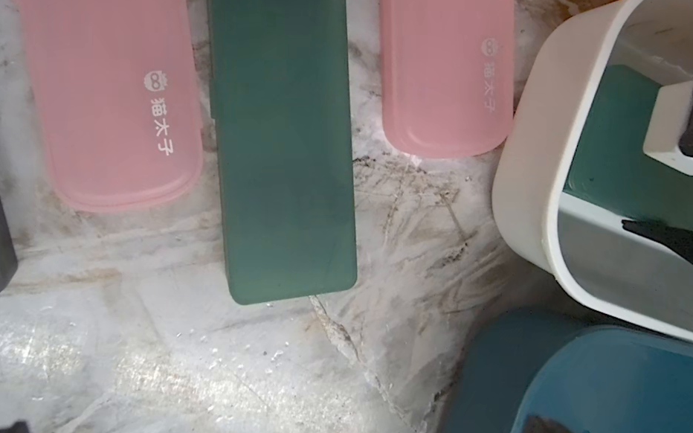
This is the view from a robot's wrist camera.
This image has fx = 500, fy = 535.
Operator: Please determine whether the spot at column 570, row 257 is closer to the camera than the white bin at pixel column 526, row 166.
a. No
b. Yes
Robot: a.
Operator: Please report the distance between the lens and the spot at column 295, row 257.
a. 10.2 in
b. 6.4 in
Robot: a.
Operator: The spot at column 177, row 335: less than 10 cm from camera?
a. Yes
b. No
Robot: b.
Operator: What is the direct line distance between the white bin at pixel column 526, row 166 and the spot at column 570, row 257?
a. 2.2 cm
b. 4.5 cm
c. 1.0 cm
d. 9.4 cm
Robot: d.
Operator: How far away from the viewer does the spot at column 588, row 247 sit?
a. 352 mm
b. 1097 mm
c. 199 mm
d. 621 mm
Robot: a.
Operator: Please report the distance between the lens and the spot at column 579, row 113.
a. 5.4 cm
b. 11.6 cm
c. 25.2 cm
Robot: c.
